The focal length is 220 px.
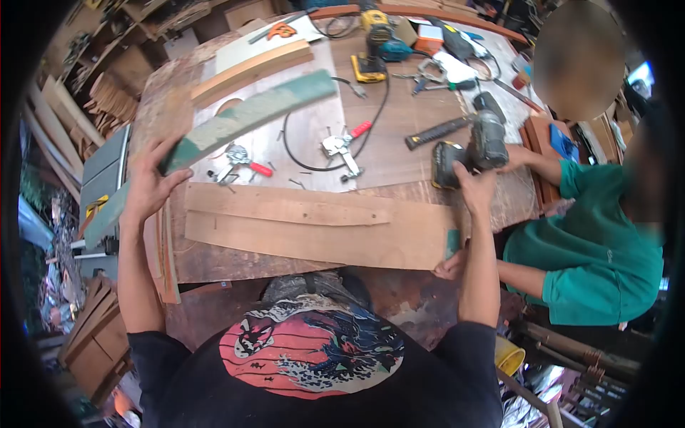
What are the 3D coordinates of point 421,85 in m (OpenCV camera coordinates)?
(0.238, -0.373, 0.555)

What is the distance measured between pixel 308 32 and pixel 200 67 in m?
0.442

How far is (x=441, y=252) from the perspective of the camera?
492 mm

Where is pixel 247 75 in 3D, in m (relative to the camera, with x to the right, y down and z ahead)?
(-0.290, -0.408, 0.530)

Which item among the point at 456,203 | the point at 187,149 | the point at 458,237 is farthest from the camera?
the point at 456,203

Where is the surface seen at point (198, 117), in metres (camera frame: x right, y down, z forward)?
(-0.462, -0.297, 0.546)

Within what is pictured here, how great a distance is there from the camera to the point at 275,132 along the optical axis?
54.3 centimetres

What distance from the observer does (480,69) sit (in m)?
0.582

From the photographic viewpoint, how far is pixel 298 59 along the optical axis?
0.547 meters

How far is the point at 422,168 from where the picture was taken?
1.757 feet

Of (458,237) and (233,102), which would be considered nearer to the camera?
(458,237)

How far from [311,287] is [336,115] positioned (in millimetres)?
447

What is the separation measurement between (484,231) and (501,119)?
416 millimetres

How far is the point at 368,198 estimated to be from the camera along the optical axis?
482 mm

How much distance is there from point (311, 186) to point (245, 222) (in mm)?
185

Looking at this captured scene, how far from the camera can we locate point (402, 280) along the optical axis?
1297 mm

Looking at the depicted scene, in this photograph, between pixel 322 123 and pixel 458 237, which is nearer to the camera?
pixel 458 237

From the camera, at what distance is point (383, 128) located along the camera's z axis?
542 millimetres

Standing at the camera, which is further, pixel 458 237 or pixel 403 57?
pixel 403 57

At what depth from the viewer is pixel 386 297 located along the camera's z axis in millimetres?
1295

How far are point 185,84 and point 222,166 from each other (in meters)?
0.482

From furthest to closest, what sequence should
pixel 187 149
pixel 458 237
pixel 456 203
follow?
1. pixel 456 203
2. pixel 458 237
3. pixel 187 149

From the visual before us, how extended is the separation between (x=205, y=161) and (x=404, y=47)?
0.700m
